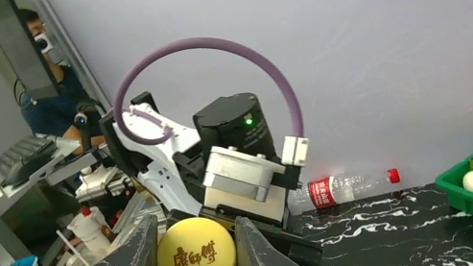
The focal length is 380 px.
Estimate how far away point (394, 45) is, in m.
0.69
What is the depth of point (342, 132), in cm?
80.1
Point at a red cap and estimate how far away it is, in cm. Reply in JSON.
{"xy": [391, 173], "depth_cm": 79.3}
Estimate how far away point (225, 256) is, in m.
0.13
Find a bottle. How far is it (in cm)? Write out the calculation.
Position in the image: (330, 191)
Opposite edges: (340, 174), (346, 201)
Apparent size = √((346 − 340)² + (201 − 174)²) = 28 px
Real size ≈ 6.2 cm
Distance = focal length × real size / apparent size = 380 × 6.2 / 28 = 84.1 cm
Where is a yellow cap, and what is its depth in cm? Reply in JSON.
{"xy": [196, 253], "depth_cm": 13.1}
